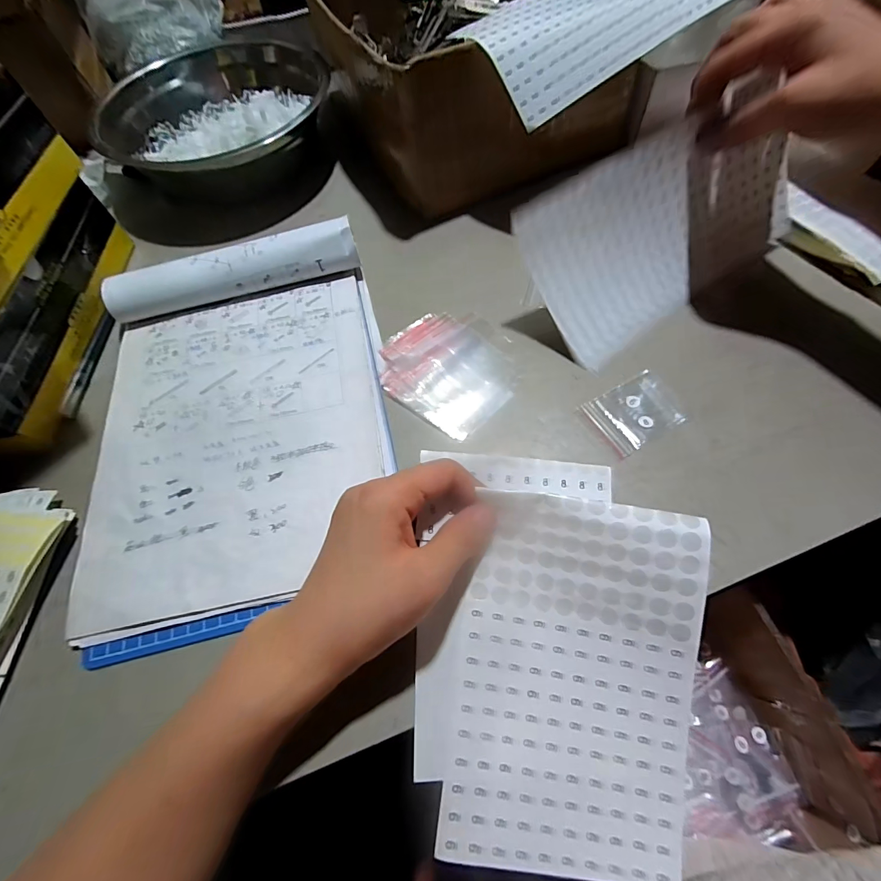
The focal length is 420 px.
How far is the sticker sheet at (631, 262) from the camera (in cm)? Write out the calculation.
Endpoints: (533, 283), (785, 138)
Physical size ≈ 22.6 cm
Apparent size = sqrt((785 - 533)^2 + (283 - 138)^2) = 291 px
Depth = focal length * physical size / apparent size = 420 * 22.6 / 291 = 32.6 cm
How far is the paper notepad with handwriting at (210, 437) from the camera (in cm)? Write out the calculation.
Endpoints: (255, 239), (255, 616)
Physical size ≈ 27.6 cm
Apparent size = 616 - 239 = 377 px
Depth = focal length * physical size / apparent size = 420 * 27.6 / 377 = 30.7 cm
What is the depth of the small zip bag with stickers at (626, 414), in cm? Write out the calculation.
Endpoints: (598, 433), (667, 390)
Physical size ≈ 6.0 cm
Apparent size = sqrt((667 - 598)^2 + (433 - 390)^2) = 81 px
Depth = focal length * physical size / apparent size = 420 * 6.0 / 81 = 31.1 cm
